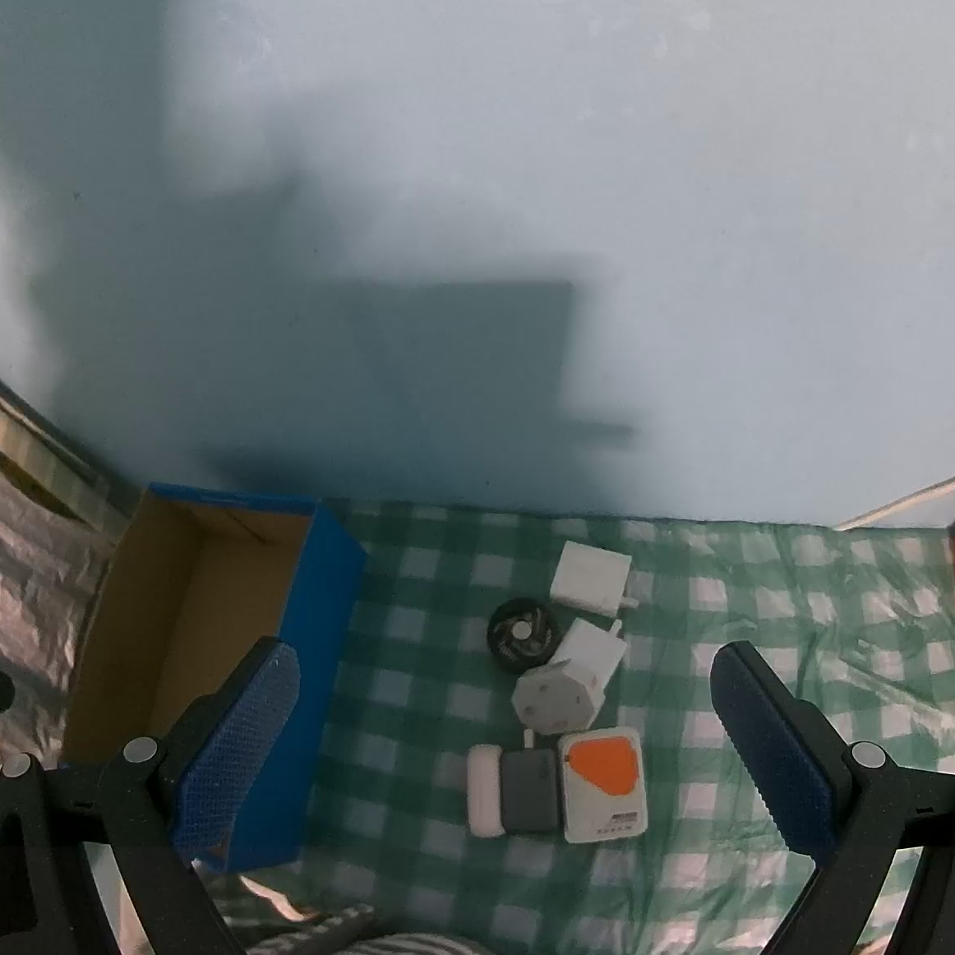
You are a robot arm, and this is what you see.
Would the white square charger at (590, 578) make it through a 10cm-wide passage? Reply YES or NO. YES
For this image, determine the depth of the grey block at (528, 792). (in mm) Roughly 319mm
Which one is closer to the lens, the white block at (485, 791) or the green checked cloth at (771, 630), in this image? The white block
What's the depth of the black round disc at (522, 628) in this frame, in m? Roughly 0.391m
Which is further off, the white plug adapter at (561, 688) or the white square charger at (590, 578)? The white square charger
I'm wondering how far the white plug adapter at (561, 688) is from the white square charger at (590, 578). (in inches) Roughly 3.8in
